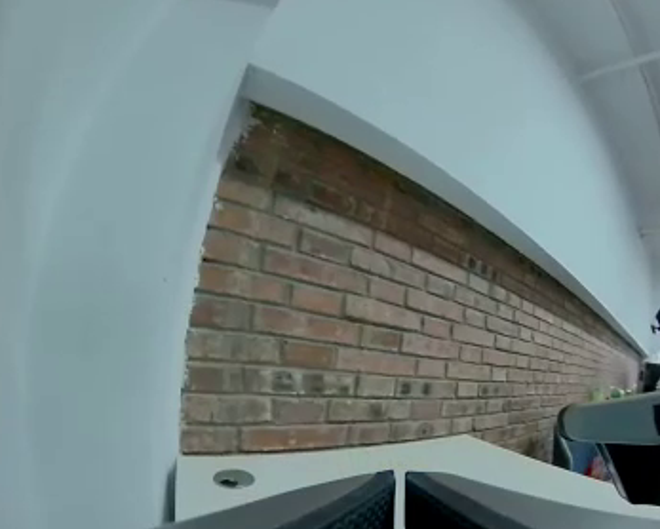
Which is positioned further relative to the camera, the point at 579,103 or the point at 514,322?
the point at 579,103

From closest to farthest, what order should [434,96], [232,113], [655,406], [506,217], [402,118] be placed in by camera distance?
[655,406], [232,113], [402,118], [434,96], [506,217]

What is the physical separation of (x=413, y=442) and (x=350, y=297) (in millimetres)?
433

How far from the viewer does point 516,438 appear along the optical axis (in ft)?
2.88

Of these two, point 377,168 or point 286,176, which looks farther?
point 377,168

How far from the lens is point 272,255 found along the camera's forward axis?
596 millimetres

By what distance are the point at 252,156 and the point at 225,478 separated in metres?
0.60

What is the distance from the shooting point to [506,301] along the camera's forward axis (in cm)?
94.6

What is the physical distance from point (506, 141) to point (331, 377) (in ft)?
2.90

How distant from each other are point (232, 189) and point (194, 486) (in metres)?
0.52

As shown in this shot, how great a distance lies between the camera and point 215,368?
50.7 cm

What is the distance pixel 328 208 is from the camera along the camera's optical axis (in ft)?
2.20

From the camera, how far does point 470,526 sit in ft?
0.16

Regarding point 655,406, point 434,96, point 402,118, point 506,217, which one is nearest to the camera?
point 655,406

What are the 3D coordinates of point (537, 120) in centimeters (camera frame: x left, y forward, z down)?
(-79.3, 97.8, -64.4)

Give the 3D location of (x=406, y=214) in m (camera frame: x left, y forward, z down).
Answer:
(-0.199, 0.772, -0.141)

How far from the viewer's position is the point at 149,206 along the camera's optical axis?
13.08 inches

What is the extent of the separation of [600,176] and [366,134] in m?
1.90

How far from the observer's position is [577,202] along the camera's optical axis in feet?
3.63

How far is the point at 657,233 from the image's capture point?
2.29 m

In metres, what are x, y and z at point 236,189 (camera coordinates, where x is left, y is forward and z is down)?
(0.184, 0.589, -0.150)

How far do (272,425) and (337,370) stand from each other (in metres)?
0.18

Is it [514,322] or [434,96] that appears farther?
[514,322]
